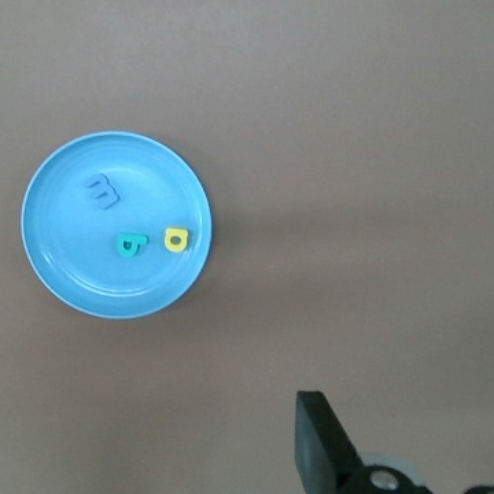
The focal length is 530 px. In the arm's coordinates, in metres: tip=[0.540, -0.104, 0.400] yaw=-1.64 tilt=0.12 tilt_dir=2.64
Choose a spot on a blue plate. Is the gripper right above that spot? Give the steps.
Blue plate: at (61, 265)
Going straight down, the gripper lands at: (183, 186)
Offset right in the picture ≈ -0.133 m
Offset up in the picture ≈ -0.084 m
Picture right, in the arm's axes = (cos(yaw), sin(yaw)) = (cos(-1.64), sin(-1.64)) = (-0.069, -0.998)
Picture up, in the arm's axes = (-sin(yaw), cos(yaw)) = (0.998, -0.069)
Move = offset right × picture right + offset up × picture up = -0.133 × (-0.069, -0.998) + (-0.084) × (0.998, -0.069) = (-0.075, 0.139) m
Goal = tip + move = (0.540, -0.104) + (-0.075, 0.139) = (0.465, 0.035) m
Distance to move = √((-0.075)² + 0.139²) = 0.158 m
Lined up (within 0.02 m)? 0.158 ≥ 0.02, so no
